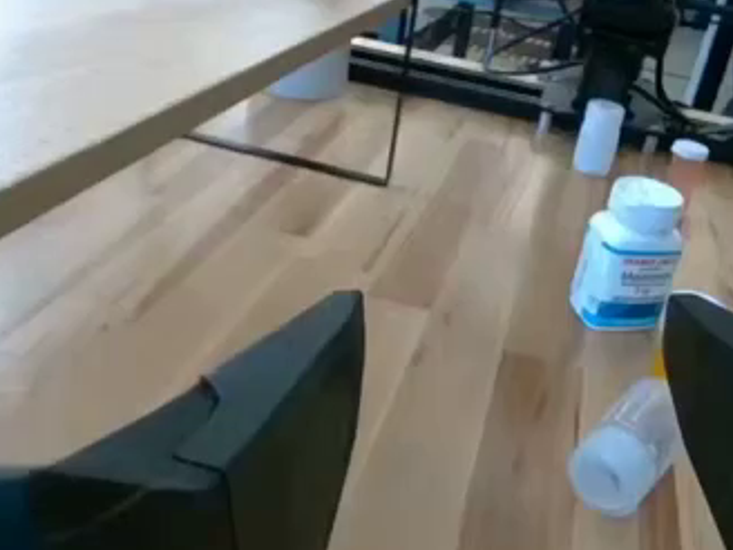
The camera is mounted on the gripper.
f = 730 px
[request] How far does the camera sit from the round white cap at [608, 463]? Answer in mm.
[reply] From the lens, the round white cap at [608, 463] is about 290mm away.
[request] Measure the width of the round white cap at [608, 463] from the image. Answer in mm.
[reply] The width of the round white cap at [608, 463] is 32mm.
